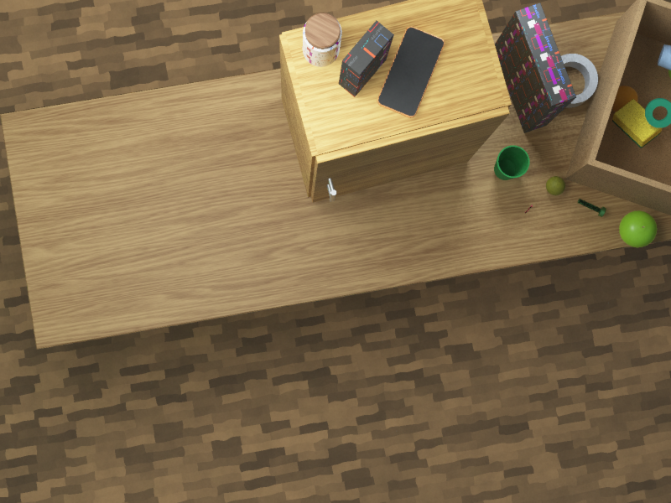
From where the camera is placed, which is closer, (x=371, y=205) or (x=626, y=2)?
(x=371, y=205)

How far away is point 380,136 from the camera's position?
2.302 meters

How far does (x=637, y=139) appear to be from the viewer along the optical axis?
109.53 inches

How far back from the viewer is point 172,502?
340.4 centimetres

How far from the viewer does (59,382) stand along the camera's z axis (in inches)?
134.67

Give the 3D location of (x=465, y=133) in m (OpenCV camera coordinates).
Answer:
(0.244, -0.221, 2.421)

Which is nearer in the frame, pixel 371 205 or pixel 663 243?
pixel 371 205

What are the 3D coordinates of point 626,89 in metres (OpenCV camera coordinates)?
(0.638, -0.356, 2.839)

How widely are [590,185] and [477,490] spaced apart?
987mm

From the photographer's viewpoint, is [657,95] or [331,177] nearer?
[331,177]

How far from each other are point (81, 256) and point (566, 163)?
1.090 meters

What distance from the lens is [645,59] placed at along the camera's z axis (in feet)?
9.533

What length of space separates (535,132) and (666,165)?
302mm

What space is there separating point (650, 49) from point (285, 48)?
100.1 cm

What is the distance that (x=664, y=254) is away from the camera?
138.03 inches

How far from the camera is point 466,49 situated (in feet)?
7.614

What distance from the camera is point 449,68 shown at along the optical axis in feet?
7.601
